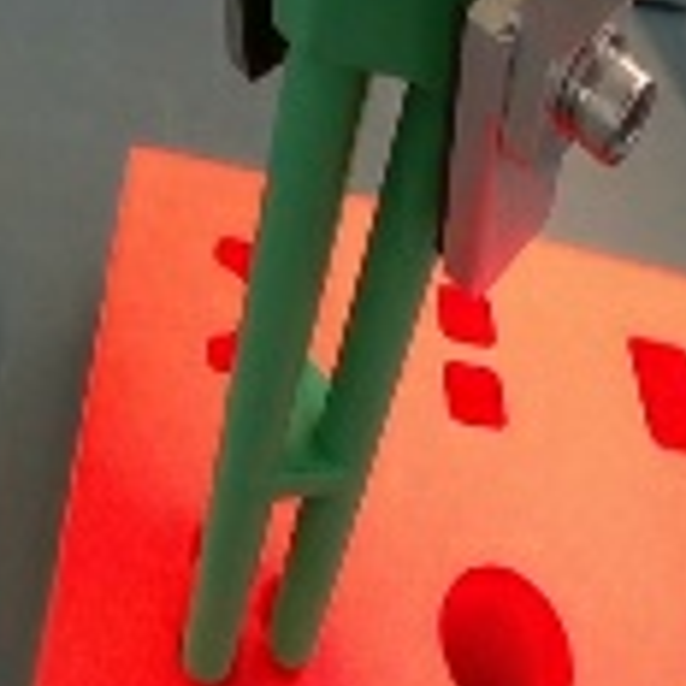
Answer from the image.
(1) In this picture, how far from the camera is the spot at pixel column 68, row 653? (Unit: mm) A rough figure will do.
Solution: 208 mm
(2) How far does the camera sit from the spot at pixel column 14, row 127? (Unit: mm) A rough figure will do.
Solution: 363 mm
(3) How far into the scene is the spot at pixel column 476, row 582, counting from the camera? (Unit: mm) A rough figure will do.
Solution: 251 mm
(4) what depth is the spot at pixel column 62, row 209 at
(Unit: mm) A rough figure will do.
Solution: 346 mm
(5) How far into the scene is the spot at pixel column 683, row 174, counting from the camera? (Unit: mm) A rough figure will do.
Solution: 459 mm
